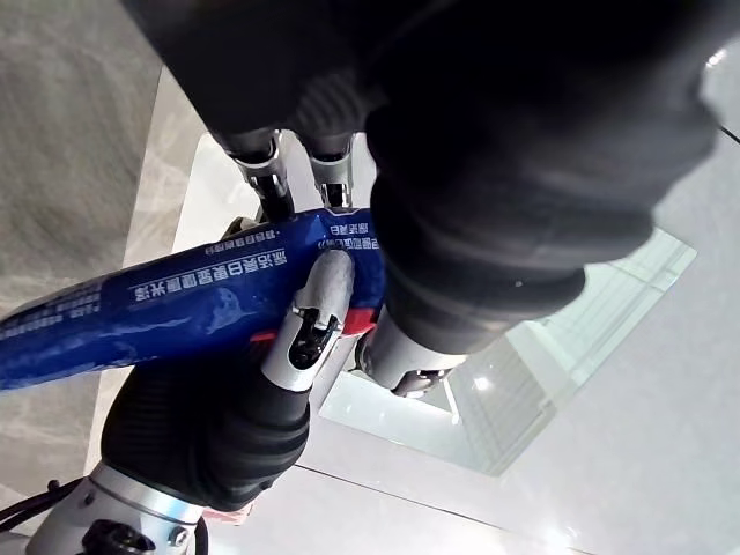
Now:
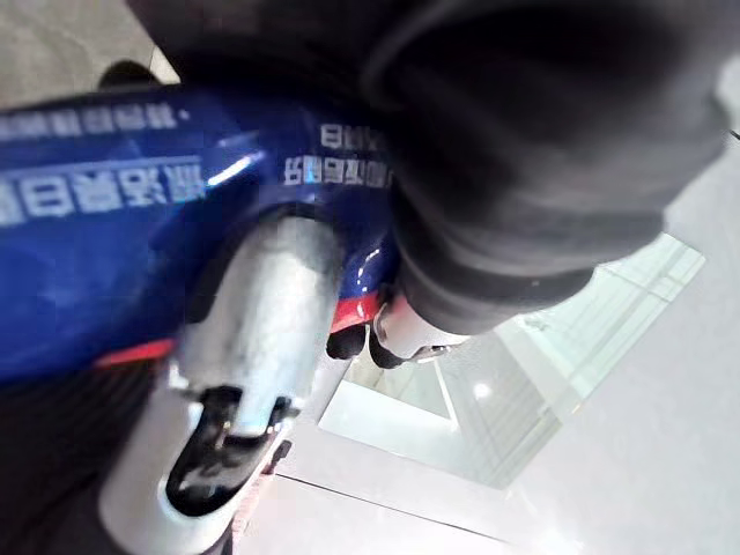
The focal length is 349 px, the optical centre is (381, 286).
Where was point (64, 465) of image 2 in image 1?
moved
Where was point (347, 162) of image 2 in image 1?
moved
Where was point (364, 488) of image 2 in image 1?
[365, 475]
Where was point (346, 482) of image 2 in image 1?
[347, 469]
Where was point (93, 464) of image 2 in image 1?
moved
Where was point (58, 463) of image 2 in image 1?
moved
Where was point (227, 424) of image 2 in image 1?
moved
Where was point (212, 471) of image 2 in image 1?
moved
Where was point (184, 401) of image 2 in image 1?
moved
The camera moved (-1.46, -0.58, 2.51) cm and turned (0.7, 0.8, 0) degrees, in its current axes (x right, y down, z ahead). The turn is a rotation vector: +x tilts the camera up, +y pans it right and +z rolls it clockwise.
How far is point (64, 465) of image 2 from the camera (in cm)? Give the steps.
Match in image 1: it moved, so can't triangulate
Estimated depth ≈ 7.5 cm
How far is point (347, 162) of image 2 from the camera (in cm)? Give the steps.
Match in image 1: it moved, so can't triangulate
Estimated depth ≈ 7.9 cm
